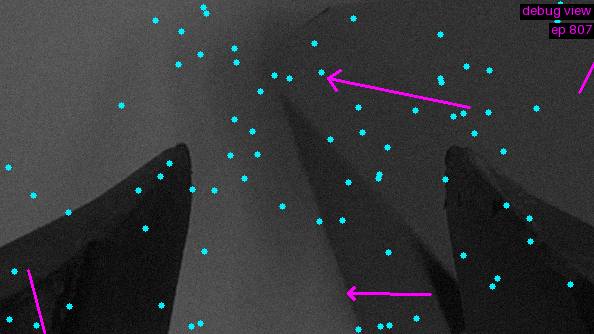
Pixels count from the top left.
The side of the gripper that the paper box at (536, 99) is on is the right.
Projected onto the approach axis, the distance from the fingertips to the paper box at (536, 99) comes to 0.132 m.
